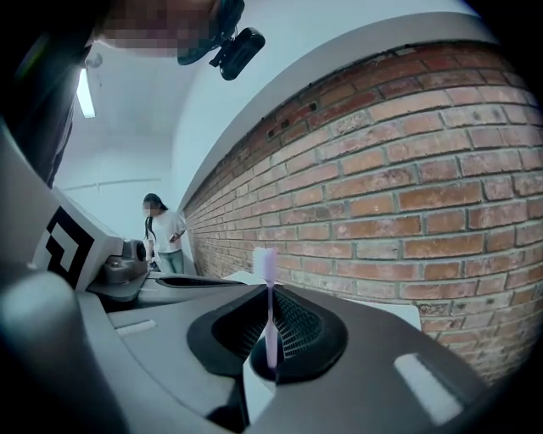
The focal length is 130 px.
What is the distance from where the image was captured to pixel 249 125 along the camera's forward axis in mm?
452

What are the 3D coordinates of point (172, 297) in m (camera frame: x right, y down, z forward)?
(-0.072, 0.057, 0.071)

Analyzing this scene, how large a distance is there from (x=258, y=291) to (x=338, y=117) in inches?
17.12

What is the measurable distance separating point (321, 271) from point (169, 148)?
311.3 cm

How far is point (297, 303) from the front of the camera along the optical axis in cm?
7.4

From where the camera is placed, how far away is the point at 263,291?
0.095 m

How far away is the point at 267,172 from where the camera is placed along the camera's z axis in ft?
1.626

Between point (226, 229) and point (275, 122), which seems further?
point (226, 229)

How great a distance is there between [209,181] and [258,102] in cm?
75.6

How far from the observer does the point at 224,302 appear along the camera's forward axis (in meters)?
0.071

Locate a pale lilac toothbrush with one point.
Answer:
[271,327]

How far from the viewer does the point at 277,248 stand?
0.506 meters

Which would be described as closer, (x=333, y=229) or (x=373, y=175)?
(x=373, y=175)

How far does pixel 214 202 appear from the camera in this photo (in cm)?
93.2

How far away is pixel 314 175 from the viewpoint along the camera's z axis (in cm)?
36.3

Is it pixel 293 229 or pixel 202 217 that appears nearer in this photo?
pixel 293 229

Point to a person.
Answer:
[165,234]

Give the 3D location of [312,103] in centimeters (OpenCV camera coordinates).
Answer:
(13.0, -36.7, 31.8)

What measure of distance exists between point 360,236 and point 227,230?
0.732m
